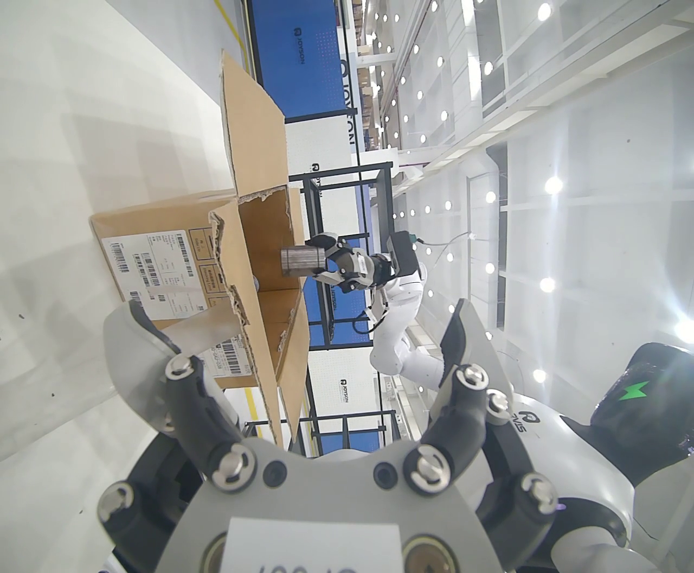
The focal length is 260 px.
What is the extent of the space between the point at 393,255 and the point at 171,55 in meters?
2.001

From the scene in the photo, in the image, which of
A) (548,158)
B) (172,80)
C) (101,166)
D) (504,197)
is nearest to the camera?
(101,166)

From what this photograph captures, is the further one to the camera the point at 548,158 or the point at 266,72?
the point at 548,158

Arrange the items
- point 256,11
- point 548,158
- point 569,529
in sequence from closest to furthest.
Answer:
point 569,529, point 256,11, point 548,158

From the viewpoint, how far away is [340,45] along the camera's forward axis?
2756 millimetres

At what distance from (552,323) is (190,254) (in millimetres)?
5354

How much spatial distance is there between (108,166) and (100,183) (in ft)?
0.087

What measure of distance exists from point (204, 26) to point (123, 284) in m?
2.662

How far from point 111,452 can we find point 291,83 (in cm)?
366.3

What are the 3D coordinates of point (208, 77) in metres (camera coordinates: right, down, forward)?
(-0.936, -1.620, 1.875)

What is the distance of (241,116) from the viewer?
0.247 meters

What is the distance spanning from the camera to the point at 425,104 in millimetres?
5660

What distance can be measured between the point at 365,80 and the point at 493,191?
13.404 ft

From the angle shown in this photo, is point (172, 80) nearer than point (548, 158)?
Yes

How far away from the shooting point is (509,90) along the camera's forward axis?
3.879 m

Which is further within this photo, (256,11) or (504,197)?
(504,197)

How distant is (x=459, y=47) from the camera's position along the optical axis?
422.0 cm

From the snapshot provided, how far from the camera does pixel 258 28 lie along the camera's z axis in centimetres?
275.4

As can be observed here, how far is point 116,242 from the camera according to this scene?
261mm

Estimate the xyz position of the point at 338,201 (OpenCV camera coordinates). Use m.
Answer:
(0.085, -1.088, 3.146)

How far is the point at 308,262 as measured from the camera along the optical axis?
423 mm

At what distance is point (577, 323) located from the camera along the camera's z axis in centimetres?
371.7

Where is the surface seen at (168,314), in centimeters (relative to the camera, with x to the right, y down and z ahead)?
(-18.8, 2.7, 29.5)
